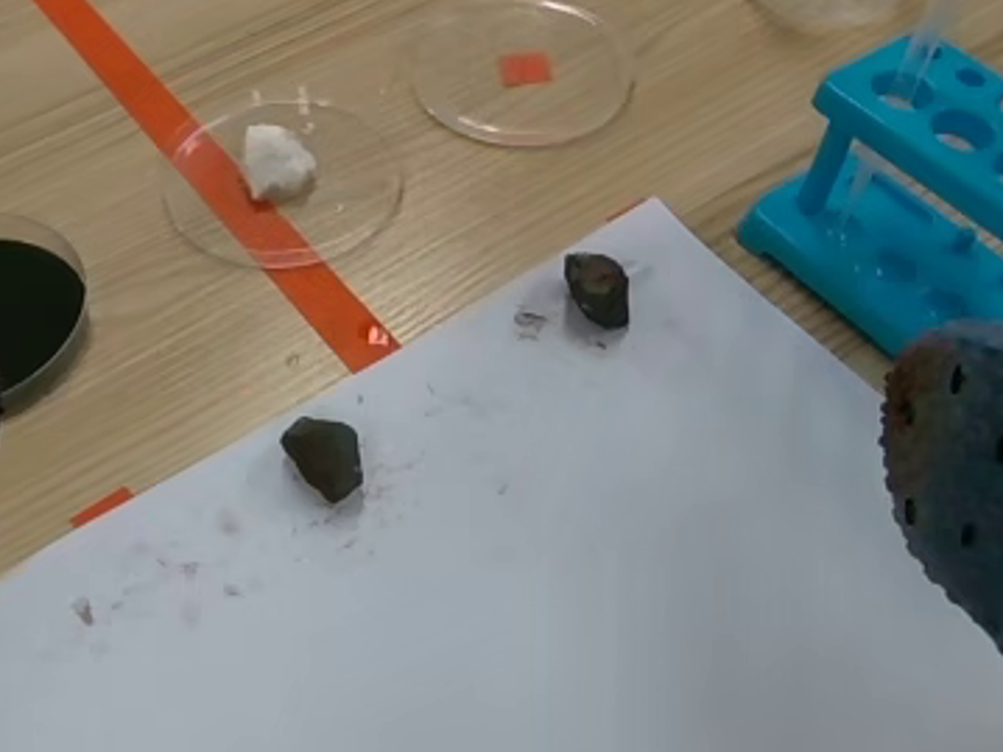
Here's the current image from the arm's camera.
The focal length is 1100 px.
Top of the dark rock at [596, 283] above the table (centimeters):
2
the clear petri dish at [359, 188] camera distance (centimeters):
42
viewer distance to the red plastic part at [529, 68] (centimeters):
46
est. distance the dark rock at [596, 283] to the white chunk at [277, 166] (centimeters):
13
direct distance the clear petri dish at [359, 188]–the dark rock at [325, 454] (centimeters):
13
